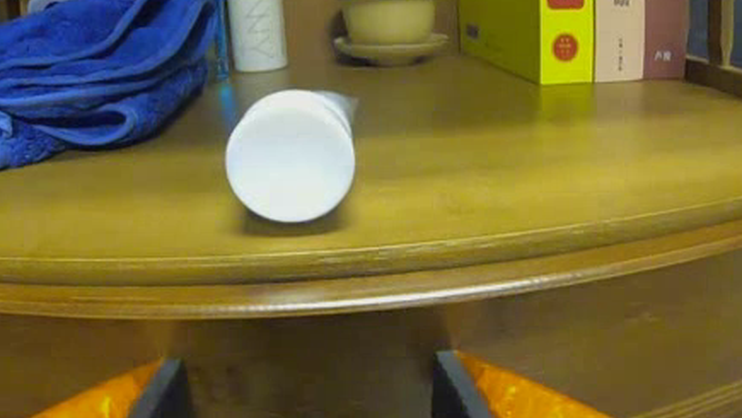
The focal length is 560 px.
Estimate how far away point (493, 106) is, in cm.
28.2
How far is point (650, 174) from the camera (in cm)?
17.4
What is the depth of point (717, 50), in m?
0.283
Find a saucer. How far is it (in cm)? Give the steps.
Position in the image: (391, 53)
Edges: (340, 52), (441, 48)
Size in pixels = √((441 - 340)² + (52 - 48)²) = 101 px
True size ≈ 7.5 cm
Distance = focal length × true size / size in pixels = 560 × 7.5 / 101 = 41.6 cm
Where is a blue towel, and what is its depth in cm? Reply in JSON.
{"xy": [87, 67], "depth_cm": 24.4}
